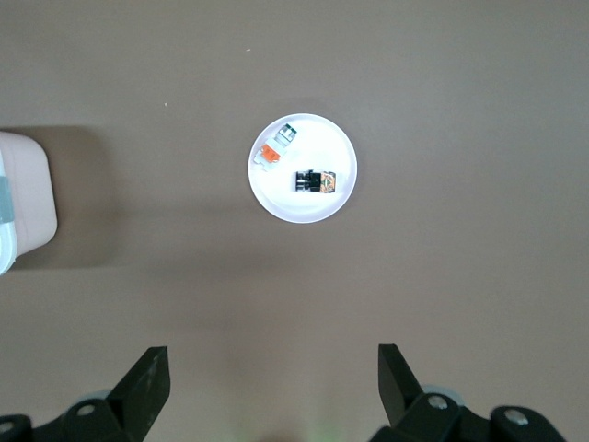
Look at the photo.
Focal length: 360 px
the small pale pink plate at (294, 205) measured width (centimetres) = 19
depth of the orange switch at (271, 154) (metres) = 0.59
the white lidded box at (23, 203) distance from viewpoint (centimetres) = 54
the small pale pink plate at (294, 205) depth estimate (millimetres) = 629
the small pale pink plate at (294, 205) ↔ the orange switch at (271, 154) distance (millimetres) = 100
